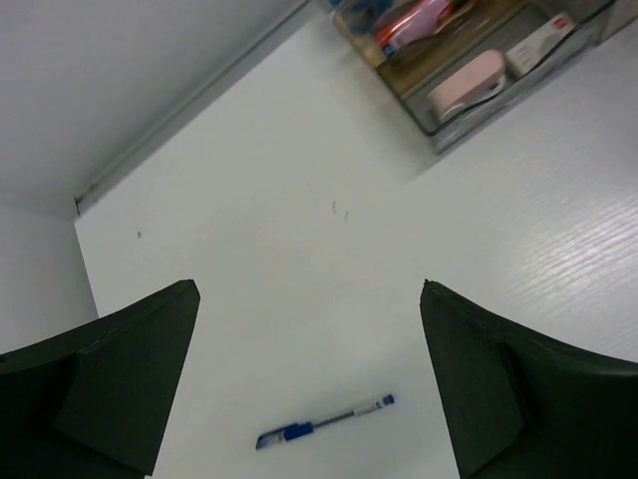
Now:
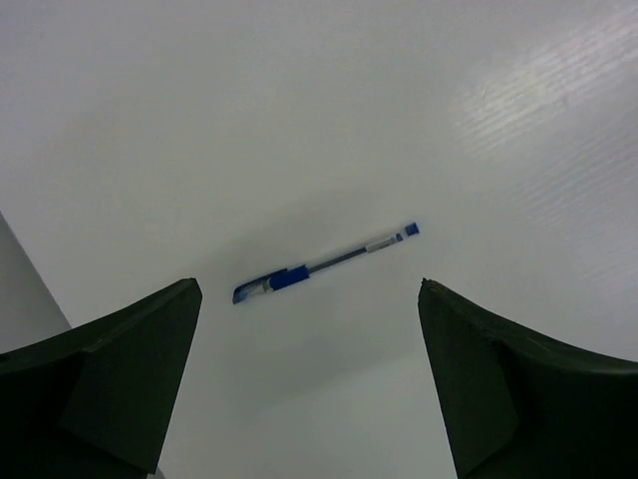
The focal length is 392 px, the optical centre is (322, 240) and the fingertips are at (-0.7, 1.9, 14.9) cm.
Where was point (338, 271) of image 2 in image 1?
[335, 429]
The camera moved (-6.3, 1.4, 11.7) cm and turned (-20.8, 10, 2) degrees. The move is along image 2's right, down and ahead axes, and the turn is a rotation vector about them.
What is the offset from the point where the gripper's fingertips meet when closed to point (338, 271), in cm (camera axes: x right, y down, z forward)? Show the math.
In image 1: (335, 429)
Lens distortion: small
With the camera's turn undone = (335, 429) rotated by (20.8, -10, -2) degrees = (271, 275)
Parallax in x = 271 − 338 = -67 px
Pixels from centre = 271 − 322 = -51 px
Depth = (focal length × move right − pixels from centre × move ahead) ÷ parallax = (392 × (-6.3) − (-51) × 11.7) ÷ (-67) = (-2469.6 − (-596.7)) ÷ (-67) = -1872.9 ÷ (-67) = 28.0 cm
Right of the camera = (x − centre x) × depth ÷ focal length = (338 − 322) × 28.0 ÷ 392 = 1.1 cm
Down from the camera = (y − centre y) × depth ÷ focal length = (271 − 240) × 28.0 ÷ 392 = 2.2 cm
From the fingertips = (right, down, depth) − fingertips = (1.1, 2.2, 28.0) − (-0.7, 1.9, 14.9) = (1.8, 0.3, 13.1) cm
Between the fingers? no
